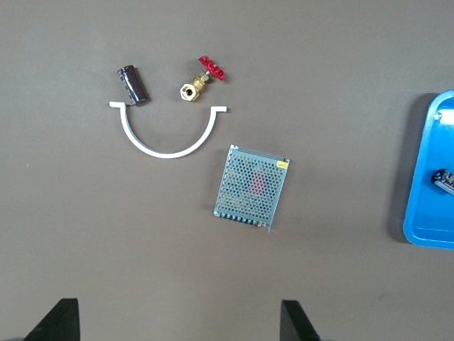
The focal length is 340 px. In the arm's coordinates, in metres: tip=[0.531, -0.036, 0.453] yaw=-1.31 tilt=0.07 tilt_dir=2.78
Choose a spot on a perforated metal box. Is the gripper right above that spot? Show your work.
Perforated metal box: at (254, 176)
Where the gripper would land: (205, 187)
Error right in the image ≈ 0.084 m
Error up in the image ≈ 0.023 m
Image right, in the arm's axes = (cos(yaw), sin(yaw)) = (cos(-1.31), sin(-1.31)) = (0.258, -0.966)
Image up, in the arm's axes = (-sin(yaw), cos(yaw)) = (0.966, 0.258)
Move = error right × image right + error up × image up = 0.084 × (0.258, -0.966) + 0.023 × (0.966, 0.258) = (0.044, -0.075) m
Goal = tip + move = (0.531, -0.036) + (0.044, -0.075) = (0.575, -0.111) m
Length of the move = √(0.044² + (-0.075)²) = 0.087 m
Lined up (within 0.02 m)? 0.087 ≥ 0.02, so no
